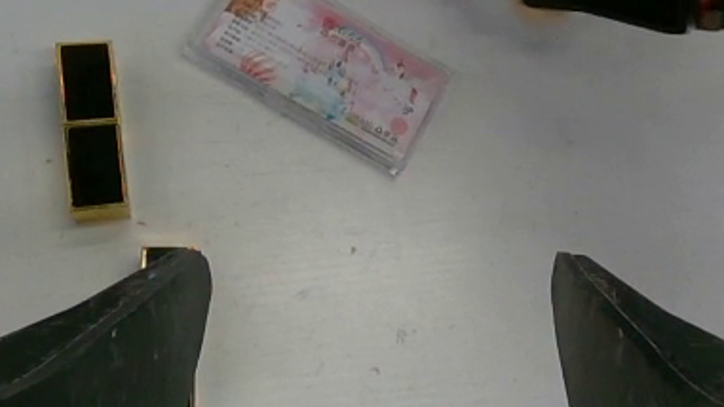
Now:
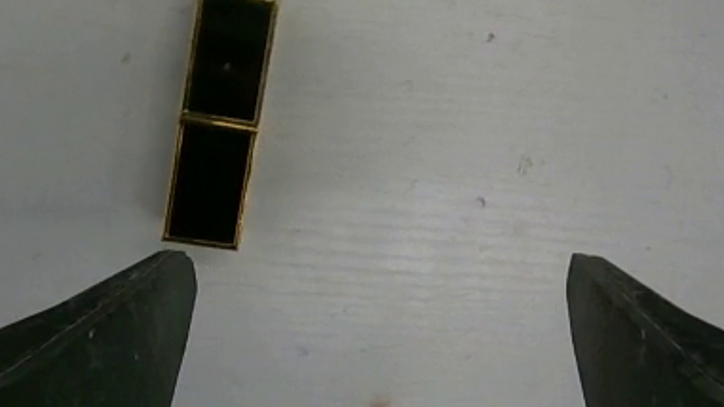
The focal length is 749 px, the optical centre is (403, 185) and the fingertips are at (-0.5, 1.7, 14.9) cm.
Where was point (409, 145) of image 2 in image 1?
[312, 338]
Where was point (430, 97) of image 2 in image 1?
[319, 301]
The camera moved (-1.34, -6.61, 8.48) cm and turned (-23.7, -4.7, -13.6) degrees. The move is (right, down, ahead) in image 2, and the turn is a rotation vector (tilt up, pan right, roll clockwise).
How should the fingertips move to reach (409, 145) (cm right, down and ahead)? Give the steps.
In image 1: (312, 338)
Lens distortion: small
Without the rotation = (312, 338) rotated by (23.7, 4.7, 13.6) degrees = (378, 8)
Disparity in y = 8 − 145 = -137 px
Pixels from centre = 8 − 185 = -177 px
Depth = (focal length × move down − pixels from centre × move ahead) / disparity = (749 × (-6.61) − (-177) × 8.48) / (-137) = (-4950.89 − (-1500.96)) / (-137) = -3449.93 / (-137) = 25.2 cm
Right of the camera = (x − centre x) × depth / focal length = (409 − 403) × 25.2 / 749 = 0.2 cm
Down from the camera = (y − centre y) × depth / focal length = (145 − 185) × 25.2 / 749 = -1.3 cm
From the fingertips = (right, down, depth) − fingertips = (0.2, -1.3, 25.2) − (-0.5, 1.7, 14.9) = (0.7, -3.0, 10.3) cm
Between the fingers? no
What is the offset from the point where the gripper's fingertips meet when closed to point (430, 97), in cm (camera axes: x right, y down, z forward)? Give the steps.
In image 1: (319, 301)
Lens distortion: small
Without the rotation = (319, 301) rotated by (23.7, 4.7, 13.6) degrees = (392, -28)
Disparity in y = -28 − 97 = -125 px
Pixels from centre = -28 − 185 = -213 px
Depth = (focal length × move down − pixels from centre × move ahead) / disparity = (749 × (-6.61) − (-213) × 8.48) / (-125) = (-4950.89 − (-1806.24)) / (-125) = -3144.65 / (-125) = 25.2 cm
Right of the camera = (x − centre x) × depth / focal length = (430 − 403) × 25.2 / 749 = 0.9 cm
Down from the camera = (y − centre y) × depth / focal length = (97 − 185) × 25.2 / 749 = -3.0 cm
From the fingertips = (right, down, depth) − fingertips = (0.9, -3.0, 25.2) − (-0.5, 1.7, 14.9) = (1.4, -4.7, 10.3) cm
Between the fingers? no
